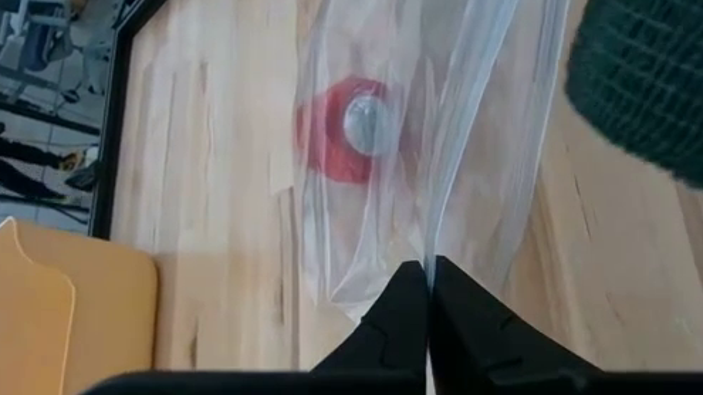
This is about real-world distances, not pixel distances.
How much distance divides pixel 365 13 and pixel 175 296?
30.6 cm

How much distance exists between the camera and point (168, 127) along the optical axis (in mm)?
529

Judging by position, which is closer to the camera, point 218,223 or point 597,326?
point 597,326

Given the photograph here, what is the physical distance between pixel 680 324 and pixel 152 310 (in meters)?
0.430

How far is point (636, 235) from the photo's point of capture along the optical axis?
17.7 cm

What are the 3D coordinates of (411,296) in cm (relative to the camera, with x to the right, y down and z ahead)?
(1.1, 1.8, 8.3)

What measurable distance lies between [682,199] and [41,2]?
4.333 metres

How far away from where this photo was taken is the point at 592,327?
0.594ft

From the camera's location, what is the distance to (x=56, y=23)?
11.720ft

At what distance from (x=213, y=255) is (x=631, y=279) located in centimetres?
32.4

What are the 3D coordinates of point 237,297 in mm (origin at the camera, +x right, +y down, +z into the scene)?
(-88, 79, 365)

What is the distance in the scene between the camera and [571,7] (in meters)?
0.213

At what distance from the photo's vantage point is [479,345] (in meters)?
0.065

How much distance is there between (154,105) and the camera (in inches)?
22.59

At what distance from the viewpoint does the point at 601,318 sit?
0.589ft

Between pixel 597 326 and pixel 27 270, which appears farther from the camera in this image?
pixel 27 270

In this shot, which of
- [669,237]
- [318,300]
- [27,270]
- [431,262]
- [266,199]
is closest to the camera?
[431,262]
